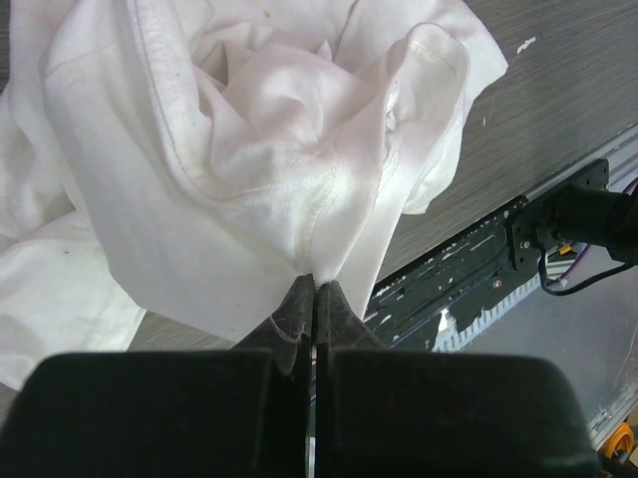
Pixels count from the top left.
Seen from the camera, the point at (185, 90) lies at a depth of 0.166 meters.
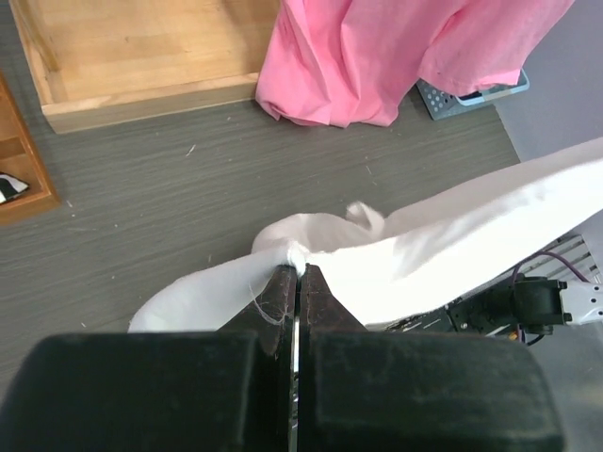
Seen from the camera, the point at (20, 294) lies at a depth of 0.465 meters.
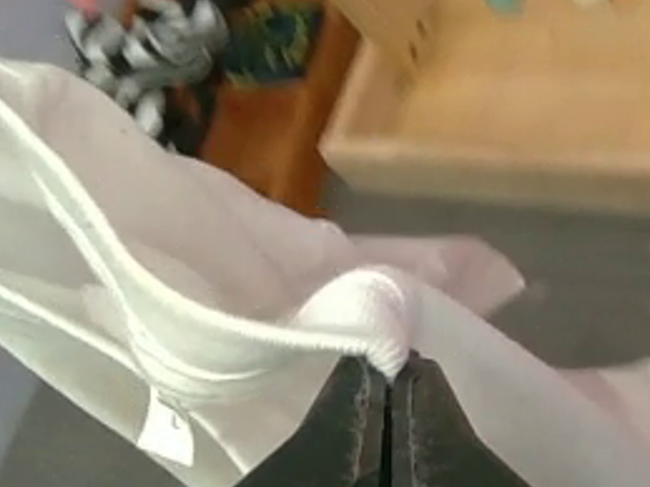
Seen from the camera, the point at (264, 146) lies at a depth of 0.789 meters.
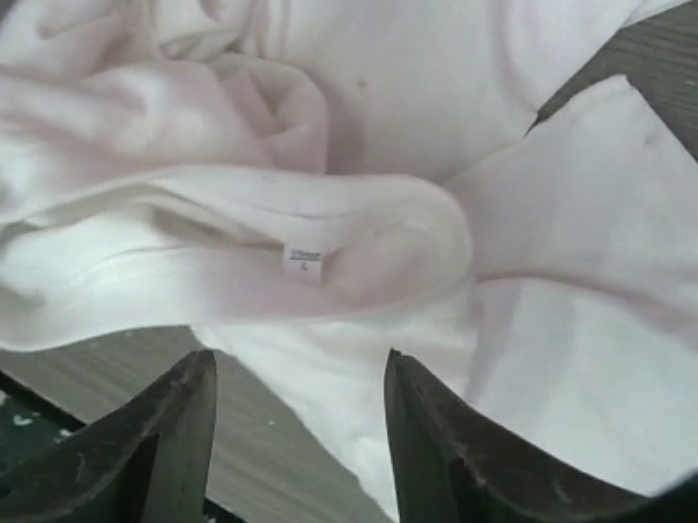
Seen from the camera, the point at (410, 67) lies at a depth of 0.296 meters.
